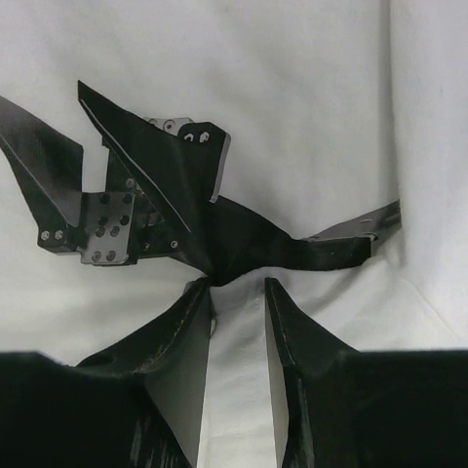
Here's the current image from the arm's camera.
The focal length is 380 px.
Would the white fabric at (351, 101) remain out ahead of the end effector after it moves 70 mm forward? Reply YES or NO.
NO

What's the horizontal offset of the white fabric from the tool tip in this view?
right: 37 mm

